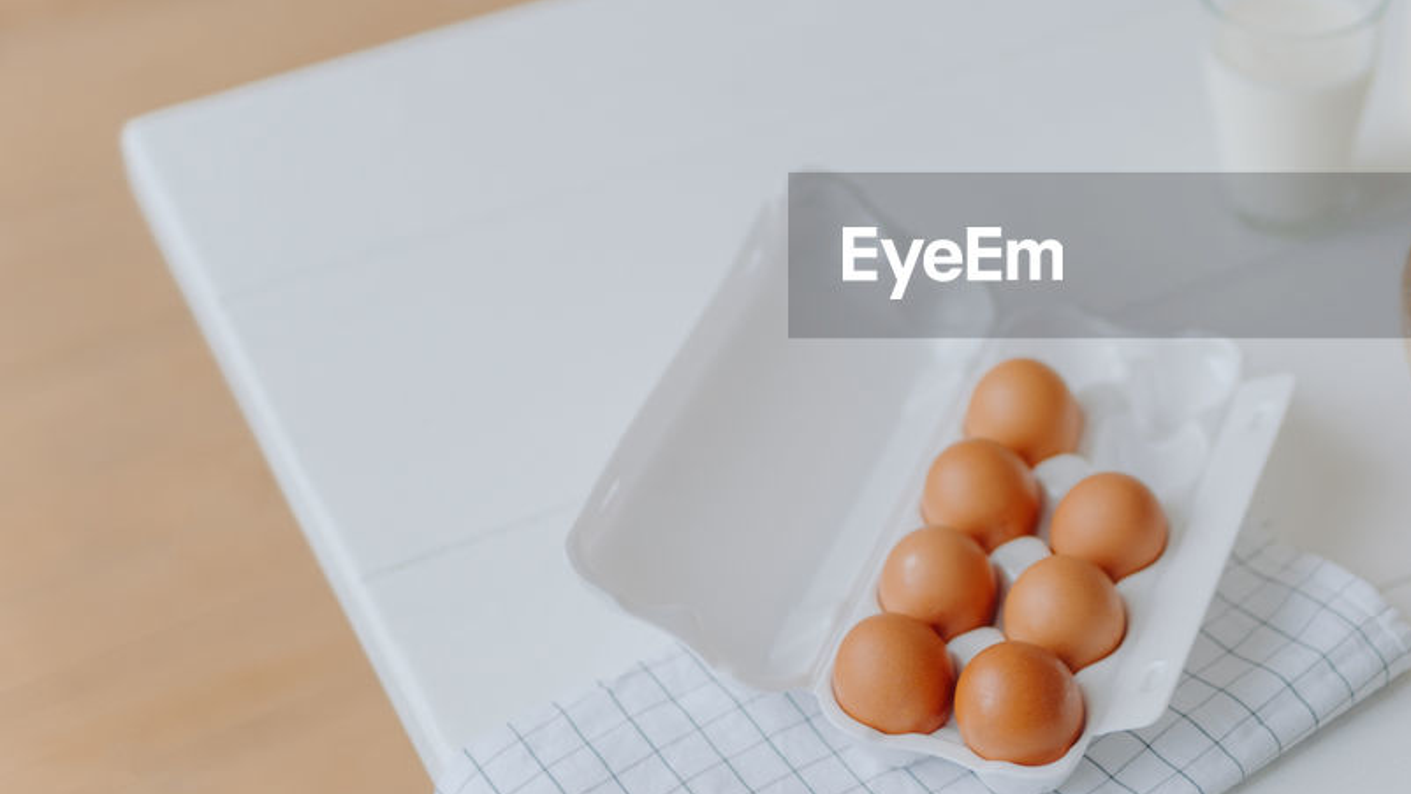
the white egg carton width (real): 0.21 metres
